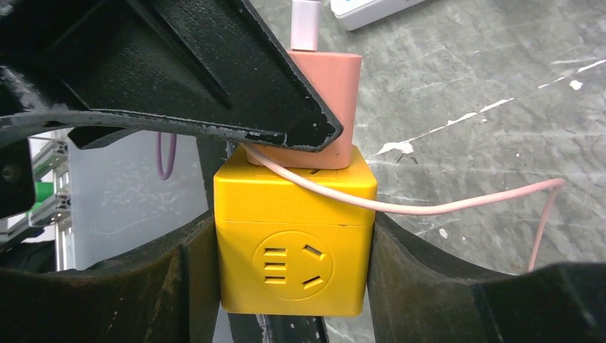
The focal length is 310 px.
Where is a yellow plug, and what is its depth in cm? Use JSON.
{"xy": [295, 236], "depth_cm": 11.1}
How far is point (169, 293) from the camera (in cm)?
7.9
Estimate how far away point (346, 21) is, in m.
0.303
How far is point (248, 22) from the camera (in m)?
0.087
